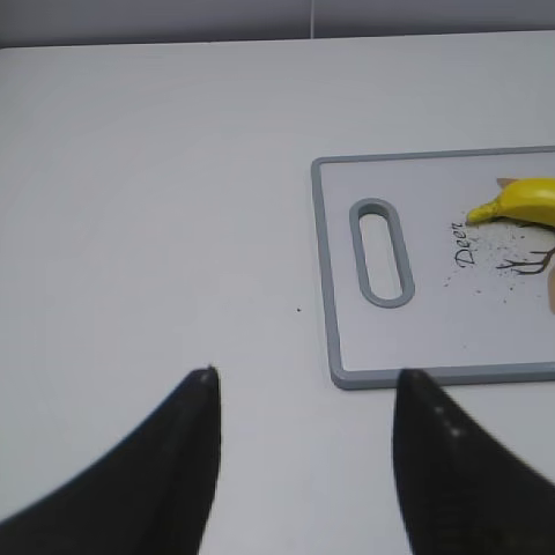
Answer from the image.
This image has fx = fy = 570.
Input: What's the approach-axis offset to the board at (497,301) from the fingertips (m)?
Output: 0.274 m more.
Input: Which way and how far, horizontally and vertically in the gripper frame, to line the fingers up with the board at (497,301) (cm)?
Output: It's 14.1 cm right and 9.9 cm down.
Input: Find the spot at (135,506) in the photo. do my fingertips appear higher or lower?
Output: In the photo, the fingertips appear higher than the spot at (135,506).
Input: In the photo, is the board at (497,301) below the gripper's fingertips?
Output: No.
